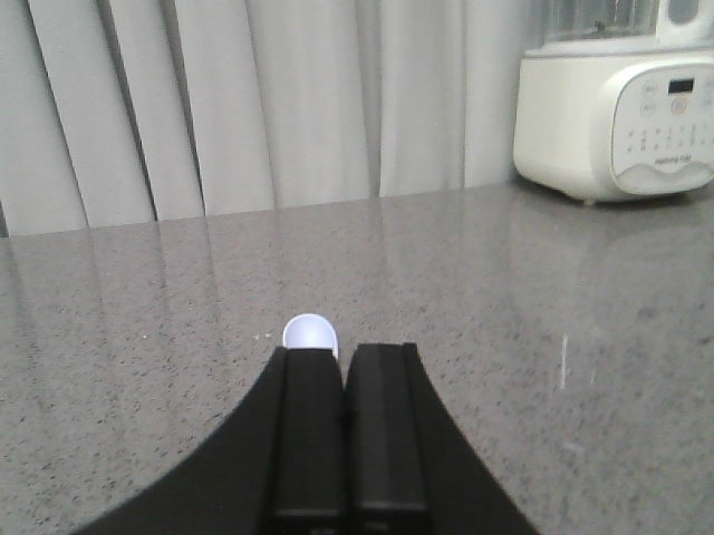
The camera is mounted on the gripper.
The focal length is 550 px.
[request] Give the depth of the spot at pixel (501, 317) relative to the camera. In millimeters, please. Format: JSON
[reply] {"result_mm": 418}
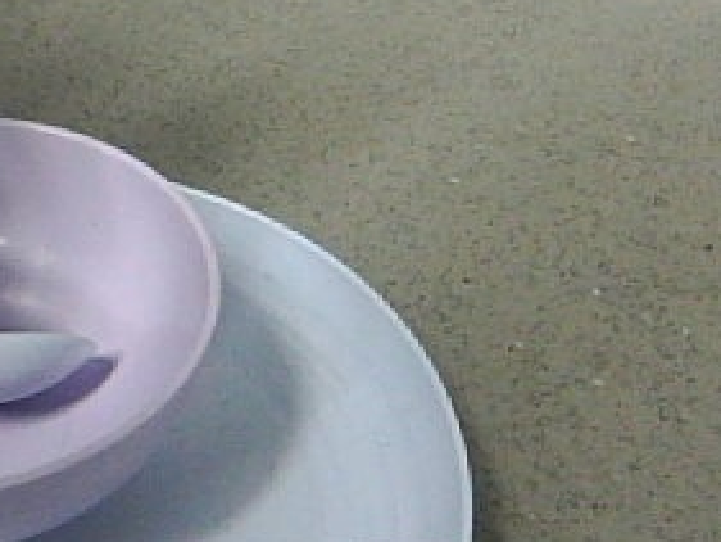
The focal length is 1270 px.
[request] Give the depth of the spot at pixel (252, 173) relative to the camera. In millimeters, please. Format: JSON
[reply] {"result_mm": 454}
